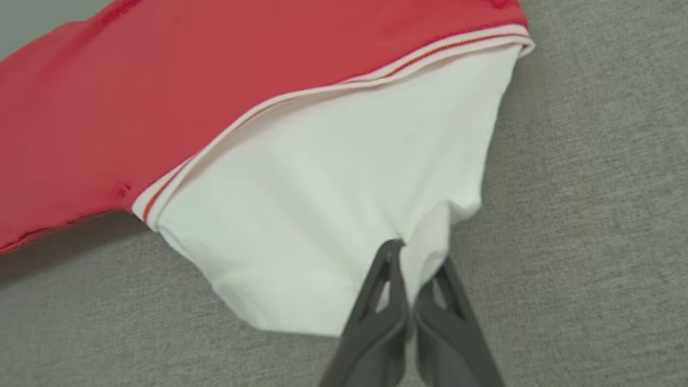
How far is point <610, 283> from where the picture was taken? 137mm
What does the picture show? A dark gripper pinches the white part of a red and white garment lying on a grey textured surface.
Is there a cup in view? No, there isn't.
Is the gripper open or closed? It is closed on a fold of white fabric.
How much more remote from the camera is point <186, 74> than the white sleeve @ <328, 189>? 67mm
